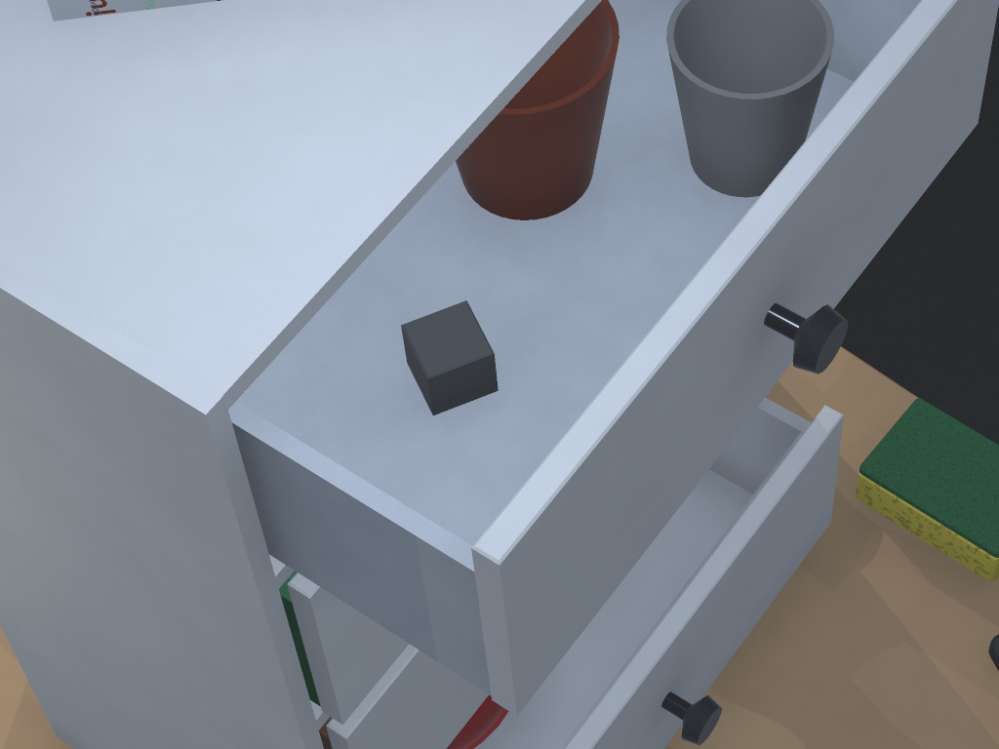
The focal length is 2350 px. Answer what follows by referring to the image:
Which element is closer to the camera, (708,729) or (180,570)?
(180,570)

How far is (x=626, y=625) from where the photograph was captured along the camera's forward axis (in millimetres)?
1367

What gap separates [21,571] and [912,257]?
162.8 centimetres

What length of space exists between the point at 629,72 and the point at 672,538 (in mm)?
403

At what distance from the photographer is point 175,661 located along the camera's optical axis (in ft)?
3.561

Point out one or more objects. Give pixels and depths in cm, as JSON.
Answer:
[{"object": "block", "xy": [450, 358], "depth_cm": 95.6}]

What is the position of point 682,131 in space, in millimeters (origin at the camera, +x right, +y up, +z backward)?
(82, 109, -1053)

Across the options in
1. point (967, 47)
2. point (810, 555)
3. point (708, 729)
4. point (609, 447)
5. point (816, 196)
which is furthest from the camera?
point (810, 555)

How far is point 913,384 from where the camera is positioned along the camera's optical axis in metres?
2.503

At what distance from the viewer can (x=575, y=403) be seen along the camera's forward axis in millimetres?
976

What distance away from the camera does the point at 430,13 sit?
925mm

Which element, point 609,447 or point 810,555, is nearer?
point 609,447

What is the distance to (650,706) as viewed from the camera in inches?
49.34

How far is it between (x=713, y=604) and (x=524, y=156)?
1.208 feet

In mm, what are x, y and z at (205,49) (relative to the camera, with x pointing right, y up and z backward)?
(-116, 128, -921)

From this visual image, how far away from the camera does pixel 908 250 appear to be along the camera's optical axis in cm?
260.1

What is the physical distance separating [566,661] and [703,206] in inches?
16.12

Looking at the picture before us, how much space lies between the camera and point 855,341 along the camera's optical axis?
253.7 centimetres
